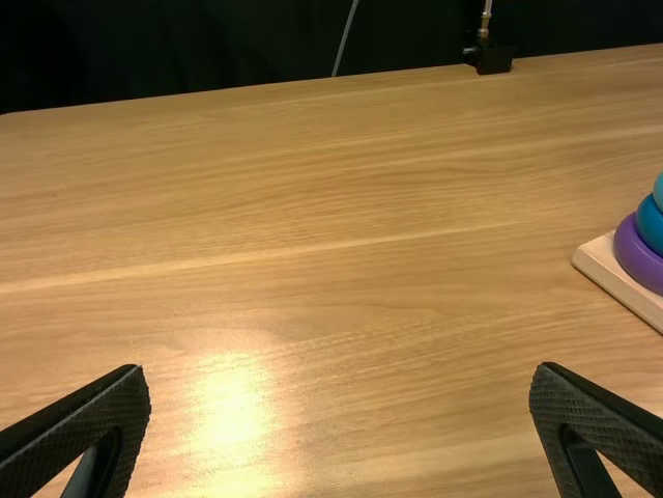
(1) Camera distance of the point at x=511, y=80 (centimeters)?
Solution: approximately 53.1 cm
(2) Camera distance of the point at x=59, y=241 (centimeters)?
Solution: approximately 33.9 cm
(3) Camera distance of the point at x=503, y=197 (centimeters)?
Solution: approximately 34.6 cm
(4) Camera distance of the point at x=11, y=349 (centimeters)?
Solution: approximately 26.0 cm
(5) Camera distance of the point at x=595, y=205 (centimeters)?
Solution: approximately 33.1 cm
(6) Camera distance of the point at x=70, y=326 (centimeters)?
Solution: approximately 27.1 cm
